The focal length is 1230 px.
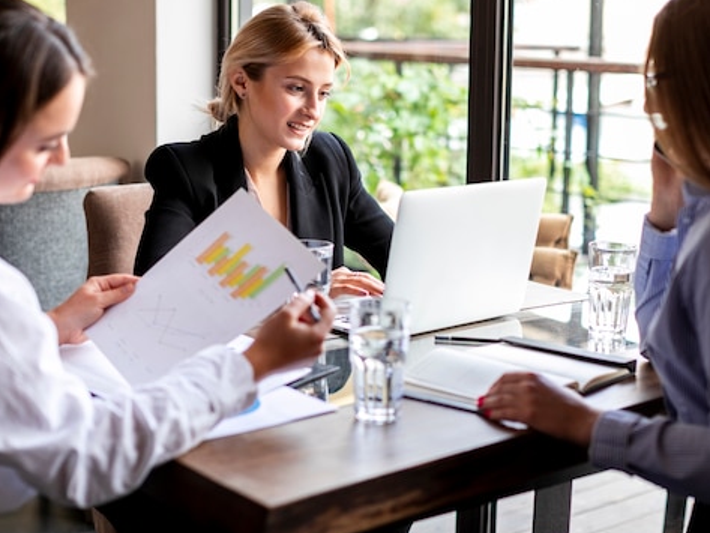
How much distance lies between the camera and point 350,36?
11.9 feet

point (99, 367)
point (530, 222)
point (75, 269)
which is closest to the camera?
point (99, 367)

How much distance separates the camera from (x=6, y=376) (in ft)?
4.04

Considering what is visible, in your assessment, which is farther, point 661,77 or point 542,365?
point 542,365

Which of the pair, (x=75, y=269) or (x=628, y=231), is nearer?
(x=628, y=231)

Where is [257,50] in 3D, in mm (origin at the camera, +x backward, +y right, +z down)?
(-2455, -196, -434)

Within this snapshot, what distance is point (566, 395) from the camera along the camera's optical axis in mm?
1473

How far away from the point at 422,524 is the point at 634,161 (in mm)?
1044

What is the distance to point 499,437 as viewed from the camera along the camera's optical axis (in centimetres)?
144

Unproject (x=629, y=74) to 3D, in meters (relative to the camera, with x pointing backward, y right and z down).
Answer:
(-2.61, 0.58, -0.41)

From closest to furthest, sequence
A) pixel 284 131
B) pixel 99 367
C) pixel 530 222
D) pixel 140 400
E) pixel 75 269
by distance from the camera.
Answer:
pixel 140 400
pixel 99 367
pixel 530 222
pixel 284 131
pixel 75 269

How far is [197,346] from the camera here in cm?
157

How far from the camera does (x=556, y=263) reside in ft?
9.01

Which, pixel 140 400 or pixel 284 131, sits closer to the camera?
pixel 140 400

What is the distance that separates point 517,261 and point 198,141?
0.79 metres

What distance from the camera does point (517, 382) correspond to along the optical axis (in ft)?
4.93

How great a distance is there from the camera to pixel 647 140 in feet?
8.52

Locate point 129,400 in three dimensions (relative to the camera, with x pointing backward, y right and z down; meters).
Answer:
(-1.33, -0.25, 0.15)

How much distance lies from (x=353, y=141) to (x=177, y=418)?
2.32m

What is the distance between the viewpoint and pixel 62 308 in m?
1.78

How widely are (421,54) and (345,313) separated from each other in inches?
61.6

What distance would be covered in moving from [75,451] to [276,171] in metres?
1.37

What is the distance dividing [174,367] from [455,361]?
401 mm
